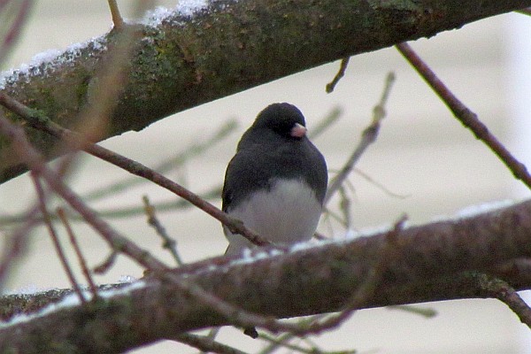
Question: How wide should I open the fingers to get around the junco bird at (275, 180)?
a: 4.4 centimeters
b: 6.6 centimeters
Answer: b

